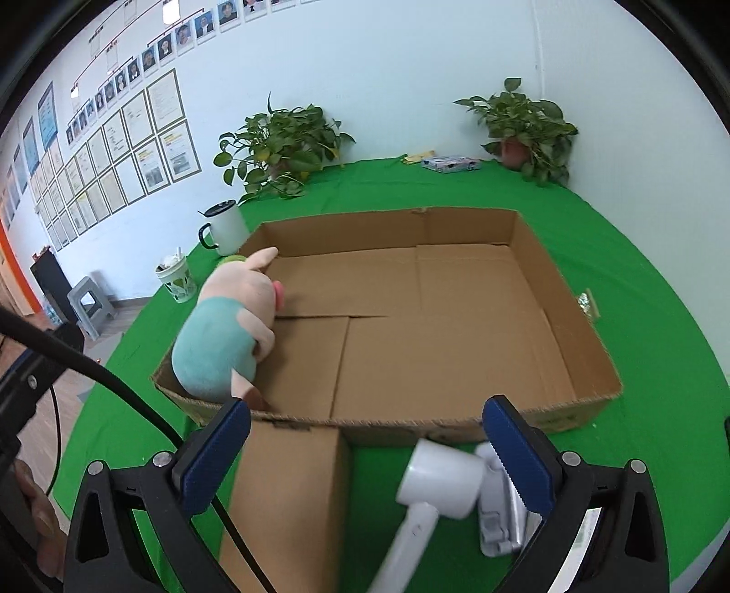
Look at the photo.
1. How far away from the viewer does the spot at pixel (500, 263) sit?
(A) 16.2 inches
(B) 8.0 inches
A
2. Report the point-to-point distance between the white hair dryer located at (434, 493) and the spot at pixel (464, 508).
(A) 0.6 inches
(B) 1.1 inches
B
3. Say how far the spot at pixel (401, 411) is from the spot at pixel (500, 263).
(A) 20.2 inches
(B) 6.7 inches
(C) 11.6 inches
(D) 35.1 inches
C
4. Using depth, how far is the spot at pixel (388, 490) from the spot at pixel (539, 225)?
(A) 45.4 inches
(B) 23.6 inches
B
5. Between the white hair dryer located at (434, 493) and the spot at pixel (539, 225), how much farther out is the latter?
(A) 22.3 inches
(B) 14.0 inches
B
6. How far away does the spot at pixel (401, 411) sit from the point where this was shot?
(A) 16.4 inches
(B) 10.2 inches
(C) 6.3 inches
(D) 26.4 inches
B
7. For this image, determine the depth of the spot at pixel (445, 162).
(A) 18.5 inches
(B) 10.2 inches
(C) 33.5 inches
C
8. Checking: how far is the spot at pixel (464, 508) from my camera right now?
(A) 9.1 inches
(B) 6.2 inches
B
